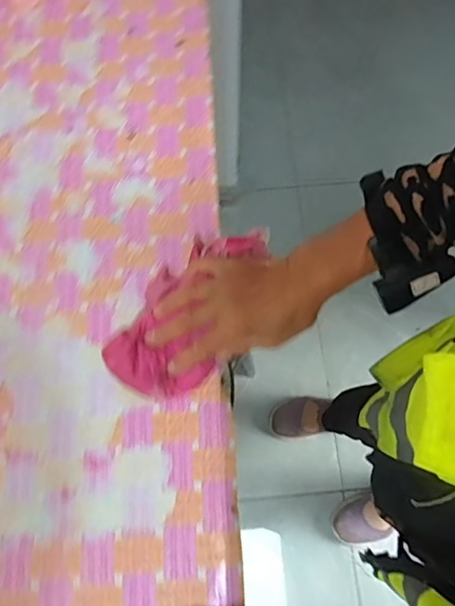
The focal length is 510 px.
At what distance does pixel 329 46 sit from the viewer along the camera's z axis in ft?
5.187

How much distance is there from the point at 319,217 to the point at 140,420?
1.096 meters

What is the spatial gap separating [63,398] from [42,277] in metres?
0.128

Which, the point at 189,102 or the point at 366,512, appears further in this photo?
the point at 366,512

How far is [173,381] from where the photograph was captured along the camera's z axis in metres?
0.475

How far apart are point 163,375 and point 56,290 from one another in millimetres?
145

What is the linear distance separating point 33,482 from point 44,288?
0.598 ft

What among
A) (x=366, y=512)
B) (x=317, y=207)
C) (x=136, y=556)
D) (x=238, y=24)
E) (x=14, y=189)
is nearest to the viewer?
(x=136, y=556)

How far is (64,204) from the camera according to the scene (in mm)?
543

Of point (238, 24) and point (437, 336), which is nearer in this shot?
point (437, 336)

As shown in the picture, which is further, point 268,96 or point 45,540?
point 268,96

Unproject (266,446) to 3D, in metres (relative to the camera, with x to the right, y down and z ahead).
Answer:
(0.091, 0.336, 1.209)

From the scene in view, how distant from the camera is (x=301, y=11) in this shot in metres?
1.593

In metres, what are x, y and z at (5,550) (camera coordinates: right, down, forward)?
(-0.190, 0.212, 0.445)

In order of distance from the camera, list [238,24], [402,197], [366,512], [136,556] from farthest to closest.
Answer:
[366,512] > [238,24] > [136,556] > [402,197]

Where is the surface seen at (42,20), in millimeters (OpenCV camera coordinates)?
(-236, -361, 631)

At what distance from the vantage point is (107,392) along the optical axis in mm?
475

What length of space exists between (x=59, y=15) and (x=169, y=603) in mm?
667

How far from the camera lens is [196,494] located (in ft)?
1.481

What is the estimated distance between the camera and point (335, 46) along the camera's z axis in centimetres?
159.0

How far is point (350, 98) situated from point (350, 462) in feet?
3.535

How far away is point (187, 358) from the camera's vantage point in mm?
468

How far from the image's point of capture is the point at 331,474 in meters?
1.198
